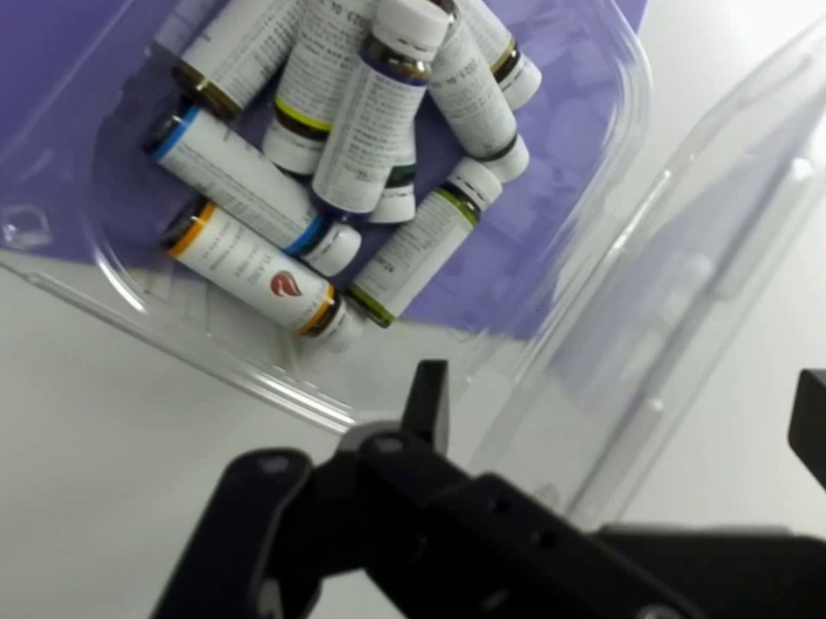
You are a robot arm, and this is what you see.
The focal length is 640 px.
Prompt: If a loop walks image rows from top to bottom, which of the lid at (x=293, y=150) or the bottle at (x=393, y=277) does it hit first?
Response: the lid

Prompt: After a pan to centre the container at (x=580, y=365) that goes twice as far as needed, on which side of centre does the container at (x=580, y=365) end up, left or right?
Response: left

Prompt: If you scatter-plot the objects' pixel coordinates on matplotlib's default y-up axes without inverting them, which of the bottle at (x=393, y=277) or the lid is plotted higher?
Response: the bottle

